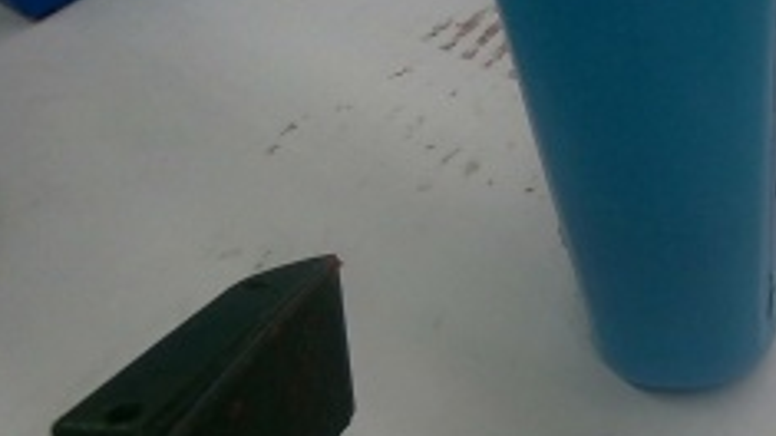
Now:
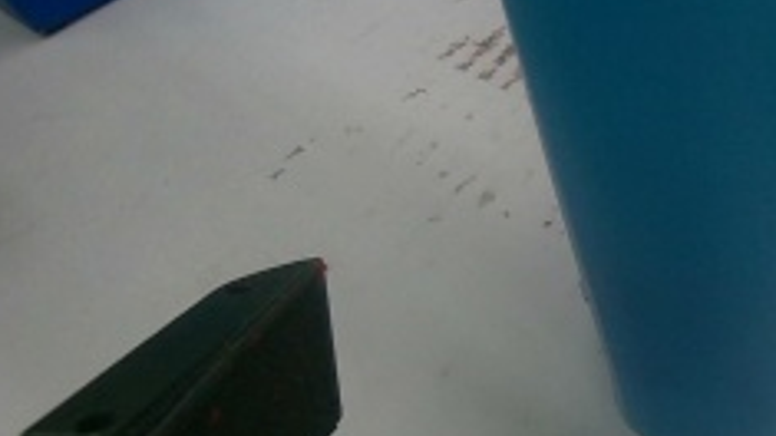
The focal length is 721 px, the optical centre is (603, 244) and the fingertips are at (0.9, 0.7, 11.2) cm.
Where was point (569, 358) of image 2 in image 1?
[549, 308]
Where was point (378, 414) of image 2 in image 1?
[377, 364]
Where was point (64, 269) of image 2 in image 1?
[66, 244]
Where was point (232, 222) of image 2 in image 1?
[231, 195]
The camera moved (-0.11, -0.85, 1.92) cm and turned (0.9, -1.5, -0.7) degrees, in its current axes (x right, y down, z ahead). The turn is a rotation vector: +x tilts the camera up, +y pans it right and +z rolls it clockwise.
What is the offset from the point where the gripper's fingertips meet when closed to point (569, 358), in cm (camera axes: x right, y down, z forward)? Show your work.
Match in image 1: (549, 308)
Lens distortion: small
With the camera's turn undone = (549, 308) rotated by (-0.9, 1.5, 0.7) degrees = (567, 319)
Shift in y = 319 − 358 = -39 px
Pixels from centre = 319 − 244 = 75 px
Depth = (focal length × move down − pixels from centre × move ahead) / shift = (721 × (-0.85) − 75 × 1.92) / (-39) = (-612.85 − 144) / (-39) = -756.85 / (-39) = 19.4 cm
Right of the camera = (x − centre x) × depth / focal length = (569 − 603) × 19.4 / 721 = -0.9 cm
Down from the camera = (y − centre y) × depth / focal length = (358 − 244) × 19.4 / 721 = 3.1 cm
From the fingertips = (right, down, depth) − fingertips = (-0.9, 3.1, 19.4) − (0.9, 0.7, 11.2) = (-1.8, 2.4, 8.2) cm
If I closed now, would that point be between the fingertips? no
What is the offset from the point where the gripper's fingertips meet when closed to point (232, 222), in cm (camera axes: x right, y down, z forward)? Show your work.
Match in image 1: (231, 195)
Lens distortion: small
With the camera's turn undone = (231, 195) rotated by (-0.9, 1.5, 0.7) degrees = (255, 203)
Shift in x = 255 − 232 = 23 px
Pixels from centre = 255 − 603 = -348 px
Depth = (focal length × move right − pixels from centre × move ahead) / shift = (721 × (-0.11) − (-348) × 1.92) / 23 = (-79.31 − (-668.16)) / 23 = 588.85 / 23 = 25.6 cm
Right of the camera = (x − centre x) × depth / focal length = (232 − 603) × 25.6 / 721 = -13.2 cm
Down from the camera = (y − centre y) × depth / focal length = (222 − 244) × 25.6 / 721 = -0.8 cm
From the fingertips = (right, down, depth) − fingertips = (-13.2, -0.8, 25.6) − (0.9, 0.7, 11.2) = (-14.1, -1.5, 14.4) cm
If I closed now, would that point be between the fingertips? no
